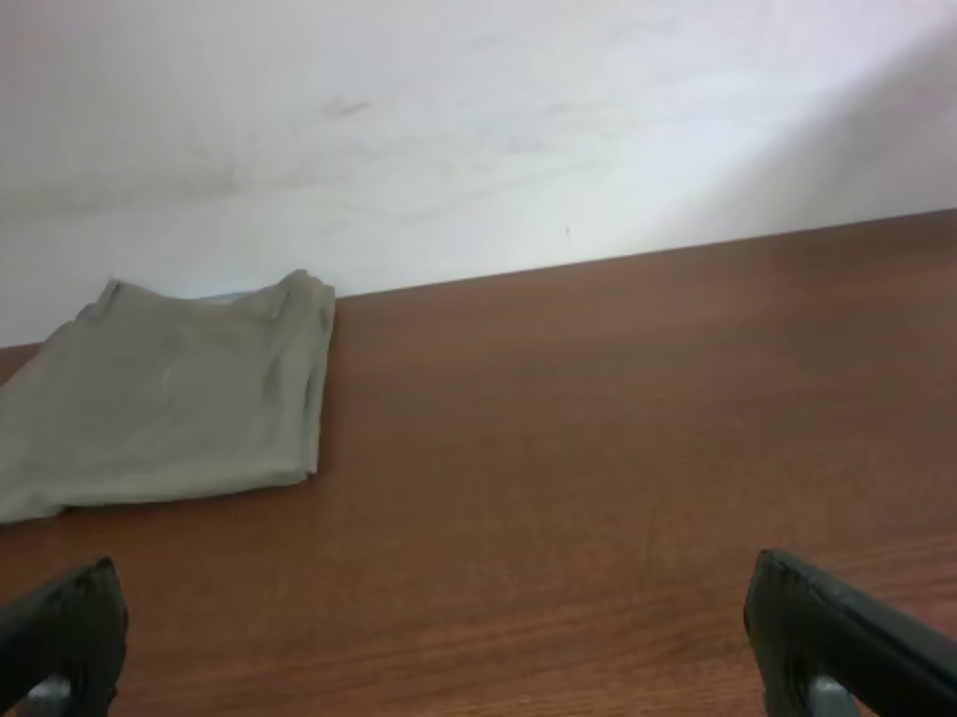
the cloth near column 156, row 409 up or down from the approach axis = down
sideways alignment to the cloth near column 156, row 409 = 19.6 centimetres left
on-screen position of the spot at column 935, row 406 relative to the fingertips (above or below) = above
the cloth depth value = 44.5 centimetres
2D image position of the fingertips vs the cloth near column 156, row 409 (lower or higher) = lower
